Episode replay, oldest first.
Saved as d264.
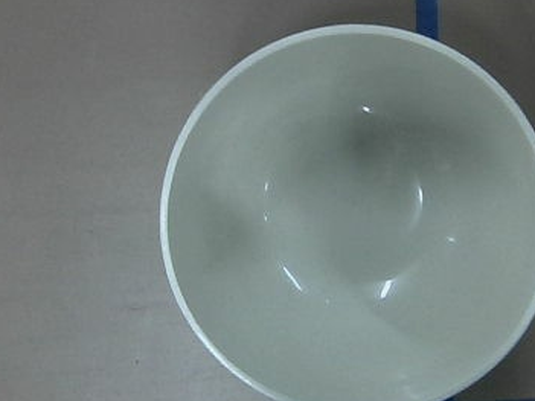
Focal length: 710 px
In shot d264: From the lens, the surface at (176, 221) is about 28 cm away.
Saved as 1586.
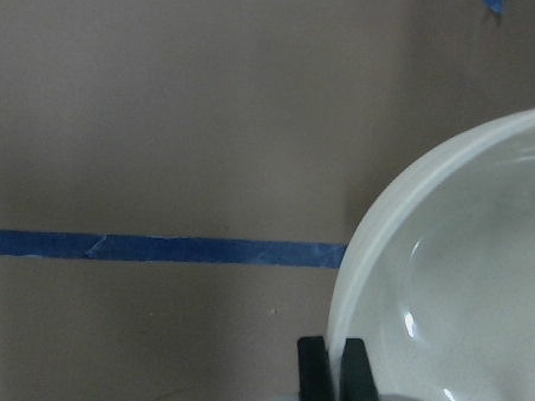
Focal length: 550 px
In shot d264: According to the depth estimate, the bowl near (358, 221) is 34 cm from the camera.
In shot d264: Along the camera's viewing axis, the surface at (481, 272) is 30 cm out.
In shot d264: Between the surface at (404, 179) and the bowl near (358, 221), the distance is 3 cm.
